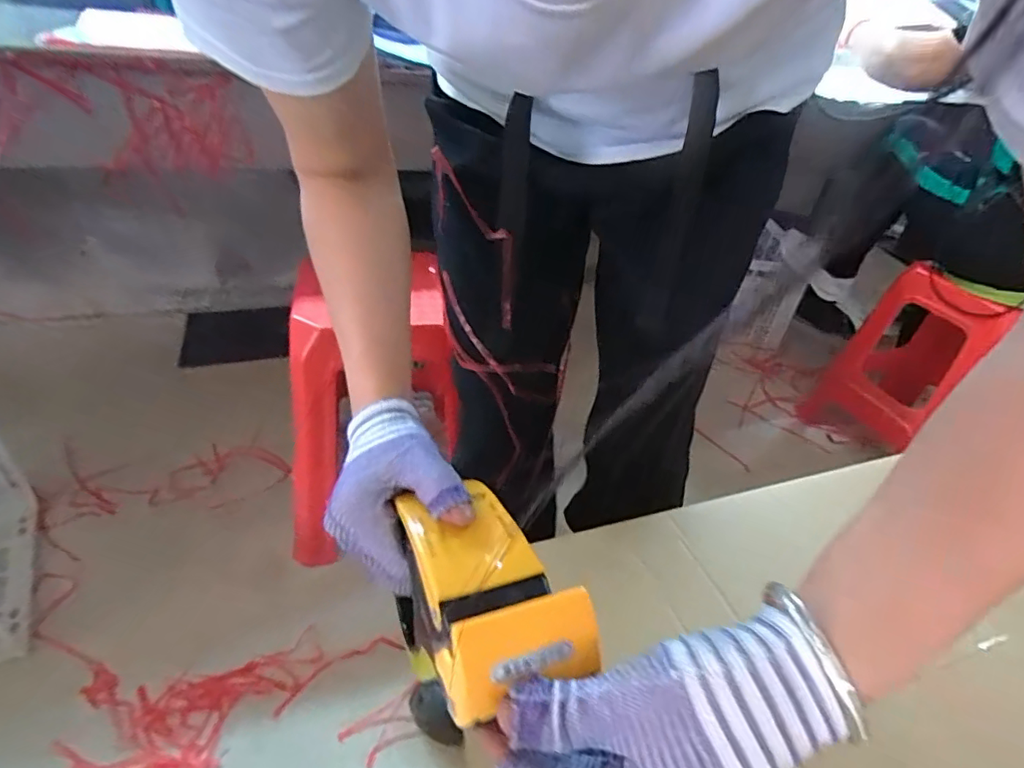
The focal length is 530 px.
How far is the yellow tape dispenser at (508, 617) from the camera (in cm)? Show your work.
Opposite edges: (411, 493), (461, 727)
Actual size ≈ 11.7 cm
Apparent size = √((461 − 411)² + (727 − 493)²) = 239 px
Depth = focal length × actual size / apparent size = 530 × 11.7 / 239 = 25.9 cm
